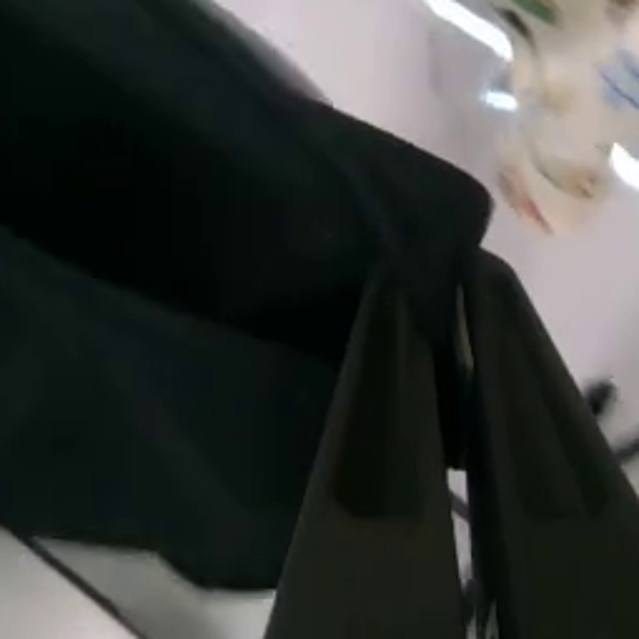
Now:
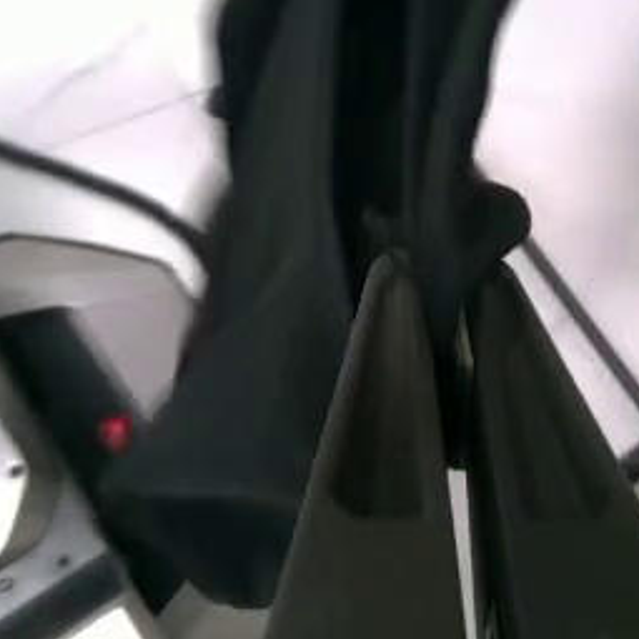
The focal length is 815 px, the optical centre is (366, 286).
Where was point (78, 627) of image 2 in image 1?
out of view
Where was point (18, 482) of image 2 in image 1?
out of view
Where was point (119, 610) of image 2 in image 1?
out of view
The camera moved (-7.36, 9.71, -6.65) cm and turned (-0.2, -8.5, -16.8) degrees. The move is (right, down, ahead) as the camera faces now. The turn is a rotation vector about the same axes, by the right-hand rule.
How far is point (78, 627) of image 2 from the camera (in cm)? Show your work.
In image 1: out of view, so can't triangulate
Estimated depth ≈ 45.2 cm
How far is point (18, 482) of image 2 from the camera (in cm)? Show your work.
In image 1: out of view, so can't triangulate
Estimated depth ≈ 47.1 cm
